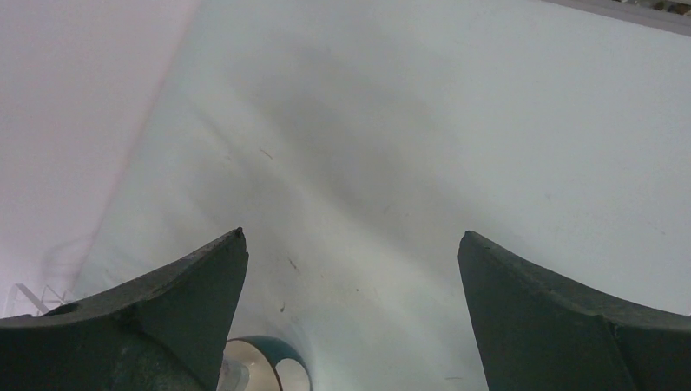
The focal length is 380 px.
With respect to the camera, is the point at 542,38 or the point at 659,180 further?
the point at 542,38

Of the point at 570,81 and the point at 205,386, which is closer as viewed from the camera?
the point at 205,386

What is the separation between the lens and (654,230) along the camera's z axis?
8.84 inches

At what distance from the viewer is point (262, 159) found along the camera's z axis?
0.454m

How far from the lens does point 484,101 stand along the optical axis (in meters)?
0.302

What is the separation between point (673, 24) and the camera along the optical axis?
23.7cm

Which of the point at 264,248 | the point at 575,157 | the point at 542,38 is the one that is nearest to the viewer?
the point at 575,157

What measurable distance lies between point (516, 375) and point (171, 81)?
65.7 centimetres

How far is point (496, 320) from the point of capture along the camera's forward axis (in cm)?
10.9

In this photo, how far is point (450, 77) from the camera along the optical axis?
0.323 meters

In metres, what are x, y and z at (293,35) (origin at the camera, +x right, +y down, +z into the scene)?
(-0.062, -0.193, 0.455)

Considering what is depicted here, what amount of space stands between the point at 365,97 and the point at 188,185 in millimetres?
307

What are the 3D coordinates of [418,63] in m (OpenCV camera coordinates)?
(0.068, -0.122, 0.345)

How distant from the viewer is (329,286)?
365 millimetres

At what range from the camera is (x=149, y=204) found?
1.958 feet

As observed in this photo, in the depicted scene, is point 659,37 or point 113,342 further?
point 659,37

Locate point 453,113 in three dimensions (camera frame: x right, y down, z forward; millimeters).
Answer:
(92, -70, 317)

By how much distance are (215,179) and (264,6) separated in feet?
0.782

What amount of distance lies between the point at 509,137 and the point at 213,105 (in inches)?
16.05

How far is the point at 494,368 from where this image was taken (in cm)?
11.1

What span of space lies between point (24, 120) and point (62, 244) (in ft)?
0.767

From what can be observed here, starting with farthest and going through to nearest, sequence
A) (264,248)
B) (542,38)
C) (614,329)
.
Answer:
(264,248) > (542,38) > (614,329)

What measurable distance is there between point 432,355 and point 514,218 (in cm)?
12.5
